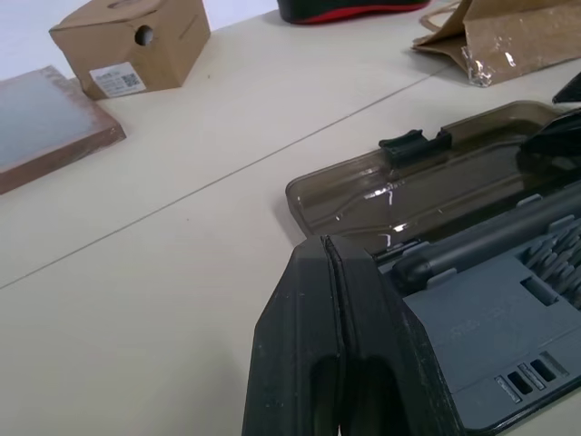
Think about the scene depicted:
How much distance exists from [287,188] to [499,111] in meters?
0.171

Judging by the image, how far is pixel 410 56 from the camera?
0.389 metres

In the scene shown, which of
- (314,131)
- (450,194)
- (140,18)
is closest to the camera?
(450,194)

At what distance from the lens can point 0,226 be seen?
0.258 metres

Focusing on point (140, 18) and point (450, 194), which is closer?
point (450, 194)

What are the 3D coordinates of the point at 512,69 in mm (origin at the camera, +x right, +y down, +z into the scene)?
(200, -135, 320)

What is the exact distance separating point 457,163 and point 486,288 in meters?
0.110

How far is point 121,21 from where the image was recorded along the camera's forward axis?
365 millimetres

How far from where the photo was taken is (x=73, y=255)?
8.80 inches

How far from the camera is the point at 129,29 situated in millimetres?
368

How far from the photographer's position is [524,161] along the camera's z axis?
0.740 ft

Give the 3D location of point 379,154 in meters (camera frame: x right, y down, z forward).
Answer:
(0.062, -0.045, 0.251)

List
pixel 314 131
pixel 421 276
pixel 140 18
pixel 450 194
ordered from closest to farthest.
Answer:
pixel 421 276 < pixel 450 194 < pixel 314 131 < pixel 140 18

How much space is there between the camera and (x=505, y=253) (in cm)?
16.2

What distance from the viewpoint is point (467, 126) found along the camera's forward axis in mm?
255

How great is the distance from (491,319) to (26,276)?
251 mm

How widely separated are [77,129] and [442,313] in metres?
0.345

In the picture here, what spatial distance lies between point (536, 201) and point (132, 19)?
393 mm

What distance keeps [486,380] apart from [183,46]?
453 mm

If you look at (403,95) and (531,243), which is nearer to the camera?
(531,243)

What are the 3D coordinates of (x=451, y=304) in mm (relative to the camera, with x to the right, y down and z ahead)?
(66, 35, 146)

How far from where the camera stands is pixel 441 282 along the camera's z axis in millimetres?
153
